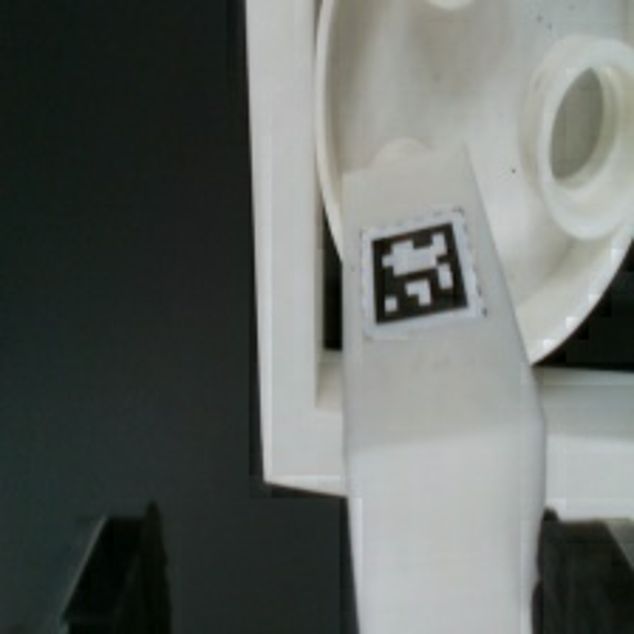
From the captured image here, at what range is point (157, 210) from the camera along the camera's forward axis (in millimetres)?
179

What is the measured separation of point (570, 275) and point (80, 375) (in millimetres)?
199

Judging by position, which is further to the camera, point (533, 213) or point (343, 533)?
point (343, 533)

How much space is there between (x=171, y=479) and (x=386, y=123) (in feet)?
0.429

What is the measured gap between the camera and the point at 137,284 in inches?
7.35

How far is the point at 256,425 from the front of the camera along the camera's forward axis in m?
0.195

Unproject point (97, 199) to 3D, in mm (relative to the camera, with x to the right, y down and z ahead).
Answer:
(-90, -25, 181)

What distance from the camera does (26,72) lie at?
0.173 m

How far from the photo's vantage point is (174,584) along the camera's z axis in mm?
218

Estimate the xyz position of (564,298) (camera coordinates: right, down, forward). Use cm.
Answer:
(8.4, -0.3, 15.5)

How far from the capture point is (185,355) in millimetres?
191

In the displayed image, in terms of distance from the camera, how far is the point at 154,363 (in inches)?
7.63

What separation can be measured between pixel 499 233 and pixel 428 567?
10.1 cm

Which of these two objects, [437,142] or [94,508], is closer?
[437,142]

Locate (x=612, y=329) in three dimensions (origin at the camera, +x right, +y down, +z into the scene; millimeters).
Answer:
(110, 4, 169)

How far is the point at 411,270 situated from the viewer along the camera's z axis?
0.108 m

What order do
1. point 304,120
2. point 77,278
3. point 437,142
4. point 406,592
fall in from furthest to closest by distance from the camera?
point 77,278 > point 437,142 > point 304,120 > point 406,592

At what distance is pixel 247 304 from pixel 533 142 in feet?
0.359

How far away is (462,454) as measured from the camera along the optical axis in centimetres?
8.1

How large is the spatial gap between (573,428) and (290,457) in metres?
0.096

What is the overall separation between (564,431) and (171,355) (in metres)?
0.152

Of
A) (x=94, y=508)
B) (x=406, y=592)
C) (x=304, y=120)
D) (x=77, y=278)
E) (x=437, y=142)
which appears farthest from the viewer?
(x=94, y=508)
